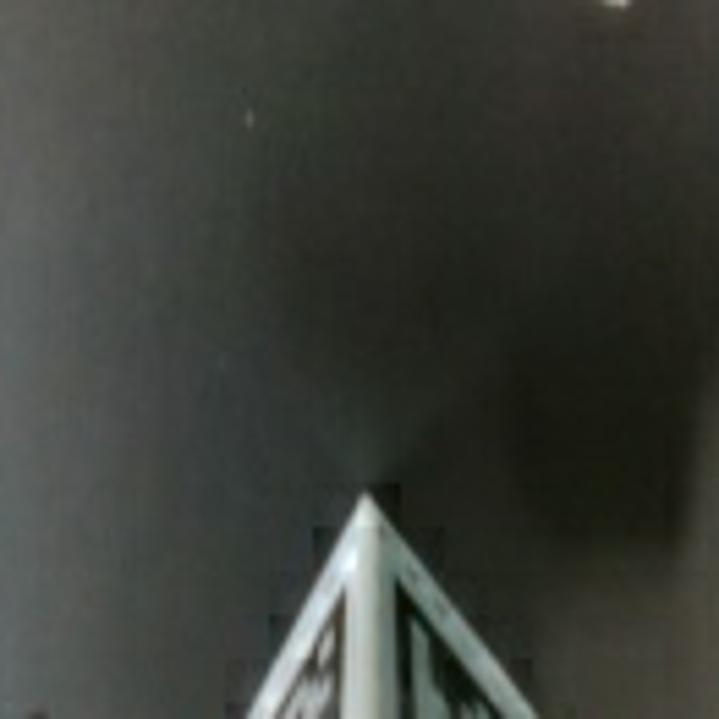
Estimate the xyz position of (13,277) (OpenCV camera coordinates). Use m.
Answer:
(-0.039, -0.005, 0.099)

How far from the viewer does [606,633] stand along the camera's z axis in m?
0.108

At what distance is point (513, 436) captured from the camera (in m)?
0.102

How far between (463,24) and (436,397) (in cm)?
2.5

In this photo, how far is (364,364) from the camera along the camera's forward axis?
0.100 metres

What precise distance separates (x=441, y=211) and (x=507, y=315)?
0.010 meters

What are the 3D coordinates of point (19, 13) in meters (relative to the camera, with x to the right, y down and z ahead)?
(-0.036, -0.021, 0.092)

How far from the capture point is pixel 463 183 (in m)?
0.095

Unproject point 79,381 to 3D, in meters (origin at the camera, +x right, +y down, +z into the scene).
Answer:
(-0.033, 0.001, 0.101)

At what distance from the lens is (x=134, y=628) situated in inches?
4.28

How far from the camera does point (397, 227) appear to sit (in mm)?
97

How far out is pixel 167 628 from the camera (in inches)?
4.27

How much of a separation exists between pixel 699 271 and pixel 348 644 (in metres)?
0.046

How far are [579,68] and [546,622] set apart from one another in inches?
1.53

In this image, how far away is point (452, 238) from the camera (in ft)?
0.318

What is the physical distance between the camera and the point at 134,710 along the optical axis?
11.1 cm
